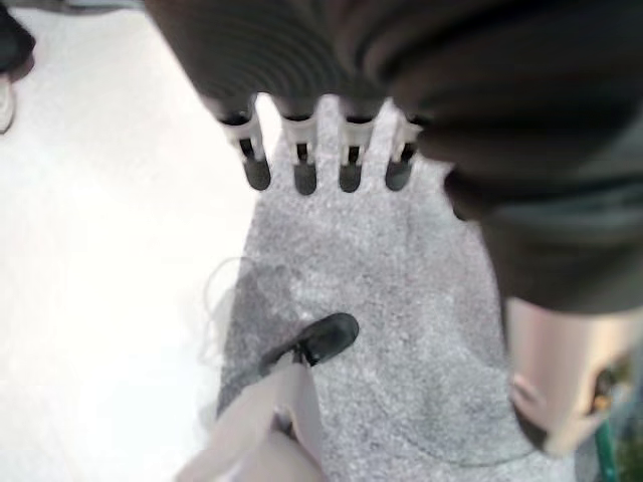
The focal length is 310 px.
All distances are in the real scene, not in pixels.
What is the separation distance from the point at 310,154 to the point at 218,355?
1.757ft

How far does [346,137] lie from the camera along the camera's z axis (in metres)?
0.121

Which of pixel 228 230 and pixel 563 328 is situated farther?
pixel 228 230

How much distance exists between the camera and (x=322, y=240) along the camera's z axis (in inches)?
24.66

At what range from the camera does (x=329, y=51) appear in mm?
61

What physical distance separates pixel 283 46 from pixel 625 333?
76 mm

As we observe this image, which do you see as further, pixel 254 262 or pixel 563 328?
pixel 254 262

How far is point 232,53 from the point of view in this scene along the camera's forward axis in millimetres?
65

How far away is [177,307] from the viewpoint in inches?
23.32

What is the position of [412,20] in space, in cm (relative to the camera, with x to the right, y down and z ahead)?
(1.2, -3.4, 4.5)

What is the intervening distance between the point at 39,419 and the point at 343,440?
54.8 cm

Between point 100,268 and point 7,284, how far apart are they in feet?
0.574

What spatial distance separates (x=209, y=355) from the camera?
581 millimetres

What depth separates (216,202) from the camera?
0.627 m

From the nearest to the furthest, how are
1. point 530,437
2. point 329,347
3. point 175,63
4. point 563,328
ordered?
1. point 563,328
2. point 530,437
3. point 329,347
4. point 175,63

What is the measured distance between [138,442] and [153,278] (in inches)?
11.60

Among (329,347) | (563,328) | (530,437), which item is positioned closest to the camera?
(563,328)

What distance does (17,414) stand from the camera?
0.547 metres

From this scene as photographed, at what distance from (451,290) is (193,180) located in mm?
568

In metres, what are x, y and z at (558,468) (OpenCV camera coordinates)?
(0.437, 0.406, 0.587)

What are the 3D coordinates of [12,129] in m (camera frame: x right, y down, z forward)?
(-0.647, -0.261, 0.625)

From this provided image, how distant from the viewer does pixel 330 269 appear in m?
0.618
